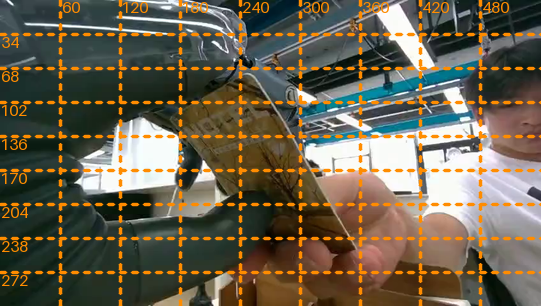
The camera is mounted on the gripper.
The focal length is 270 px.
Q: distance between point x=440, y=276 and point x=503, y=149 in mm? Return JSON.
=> {"result_mm": 595}
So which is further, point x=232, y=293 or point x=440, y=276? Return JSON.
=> {"result": "point x=232, y=293"}
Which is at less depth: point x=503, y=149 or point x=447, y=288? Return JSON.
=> {"result": "point x=447, y=288"}
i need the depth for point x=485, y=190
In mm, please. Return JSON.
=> {"result_mm": 600}
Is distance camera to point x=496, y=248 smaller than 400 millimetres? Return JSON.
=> {"result": false}
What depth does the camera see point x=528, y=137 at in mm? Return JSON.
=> {"result_mm": 572}
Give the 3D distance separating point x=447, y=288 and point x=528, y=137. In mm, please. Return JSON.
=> {"result_mm": 570}
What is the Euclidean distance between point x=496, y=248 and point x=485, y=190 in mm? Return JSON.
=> {"result_mm": 125}
